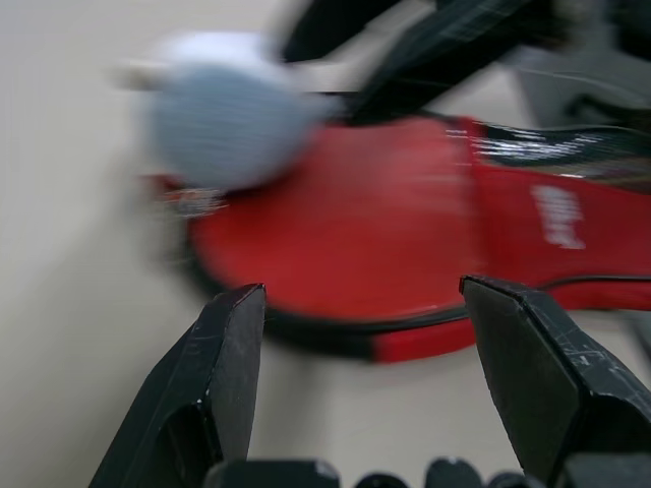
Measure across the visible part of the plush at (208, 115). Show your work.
Actual size ~ 6.6 cm
Edge pixels: (163, 164), (271, 47)
Apparent size = sqrt((271 - 163)**2 + (164 - 47)**2) = 159 px
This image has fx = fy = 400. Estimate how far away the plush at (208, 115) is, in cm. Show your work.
Depth = focal length * actual size / apparent size = 400 * 6.6 / 159 = 16.6 cm
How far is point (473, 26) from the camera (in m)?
0.11
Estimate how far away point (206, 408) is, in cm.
6.0
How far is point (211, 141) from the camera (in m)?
0.16
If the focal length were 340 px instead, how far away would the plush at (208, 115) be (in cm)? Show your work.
Depth = focal length * actual size / apparent size = 340 * 6.6 / 159 = 14.1 cm
